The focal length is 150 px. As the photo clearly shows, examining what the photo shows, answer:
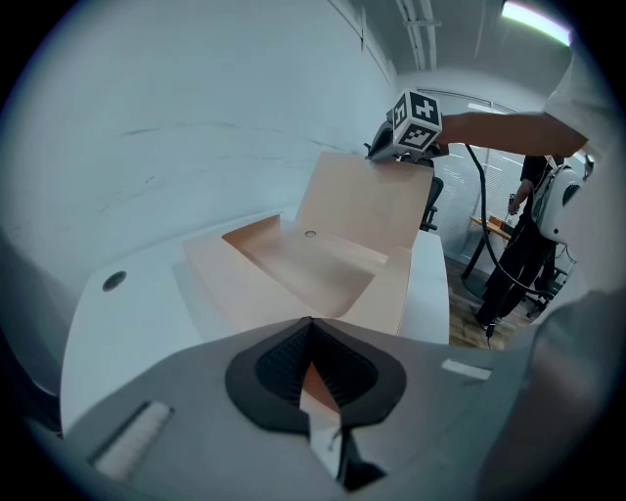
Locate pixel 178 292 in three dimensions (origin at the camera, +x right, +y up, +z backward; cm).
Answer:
(-22.2, -7.4, -18.9)

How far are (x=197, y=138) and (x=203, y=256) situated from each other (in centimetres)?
38.6

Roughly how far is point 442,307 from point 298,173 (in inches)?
27.53

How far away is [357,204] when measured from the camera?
13.69 inches

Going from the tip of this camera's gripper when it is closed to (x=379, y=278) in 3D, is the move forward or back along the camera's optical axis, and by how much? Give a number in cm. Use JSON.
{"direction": "forward", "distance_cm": 5.2}

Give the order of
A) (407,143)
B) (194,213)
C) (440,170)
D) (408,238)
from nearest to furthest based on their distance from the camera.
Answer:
(407,143) < (408,238) < (194,213) < (440,170)

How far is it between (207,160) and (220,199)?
0.411ft

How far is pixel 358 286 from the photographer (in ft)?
0.742

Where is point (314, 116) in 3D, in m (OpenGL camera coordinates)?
(0.008, 0.637, -0.579)

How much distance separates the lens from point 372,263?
0.917 feet

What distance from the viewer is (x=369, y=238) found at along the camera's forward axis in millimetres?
329

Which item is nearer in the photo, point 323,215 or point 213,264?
point 213,264

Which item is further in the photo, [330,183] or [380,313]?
[330,183]

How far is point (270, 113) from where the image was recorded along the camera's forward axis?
42.2cm

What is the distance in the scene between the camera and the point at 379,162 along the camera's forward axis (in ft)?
1.055

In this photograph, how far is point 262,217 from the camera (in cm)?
32.5

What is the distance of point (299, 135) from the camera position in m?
0.564

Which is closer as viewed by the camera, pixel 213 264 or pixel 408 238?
pixel 213 264

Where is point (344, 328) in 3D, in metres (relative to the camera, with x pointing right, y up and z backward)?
(0.021, -0.054, -0.091)

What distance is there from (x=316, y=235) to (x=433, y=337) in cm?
31.7

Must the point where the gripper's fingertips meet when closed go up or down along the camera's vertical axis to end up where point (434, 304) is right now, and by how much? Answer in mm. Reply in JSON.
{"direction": "down", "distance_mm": 37}

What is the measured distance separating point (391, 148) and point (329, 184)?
18.3 cm

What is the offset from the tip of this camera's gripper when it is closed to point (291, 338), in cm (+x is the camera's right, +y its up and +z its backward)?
(-2.0, -0.1, 3.1)

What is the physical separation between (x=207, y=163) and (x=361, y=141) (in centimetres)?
113.5

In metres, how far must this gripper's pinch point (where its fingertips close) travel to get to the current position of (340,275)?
0.143

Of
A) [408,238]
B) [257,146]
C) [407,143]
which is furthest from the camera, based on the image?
[257,146]

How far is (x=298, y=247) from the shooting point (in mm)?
321
